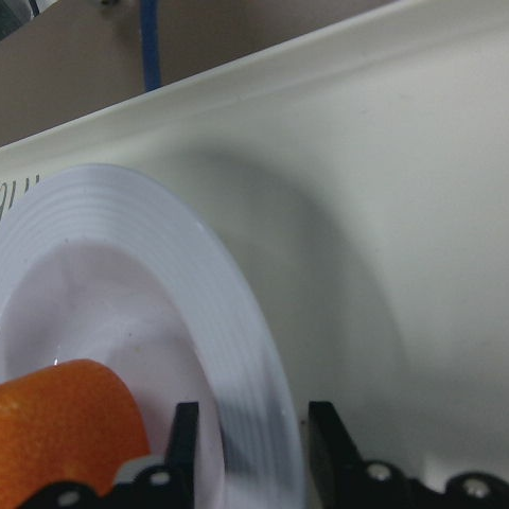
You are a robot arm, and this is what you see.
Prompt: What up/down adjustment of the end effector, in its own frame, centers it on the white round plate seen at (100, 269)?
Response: up 46 mm

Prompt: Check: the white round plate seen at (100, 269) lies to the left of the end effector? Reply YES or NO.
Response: YES

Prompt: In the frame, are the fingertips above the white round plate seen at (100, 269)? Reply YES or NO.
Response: NO

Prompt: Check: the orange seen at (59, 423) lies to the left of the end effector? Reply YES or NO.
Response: YES

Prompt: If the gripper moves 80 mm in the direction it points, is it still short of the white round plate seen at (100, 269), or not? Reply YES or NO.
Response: NO

